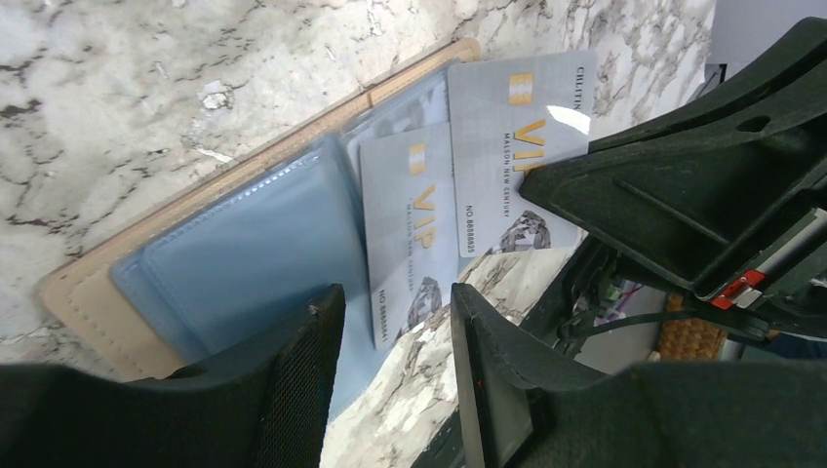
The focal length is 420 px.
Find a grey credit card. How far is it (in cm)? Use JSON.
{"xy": [521, 99], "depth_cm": 16.0}
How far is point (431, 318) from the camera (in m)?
0.21
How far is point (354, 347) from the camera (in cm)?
16.4
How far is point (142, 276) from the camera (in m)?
0.10
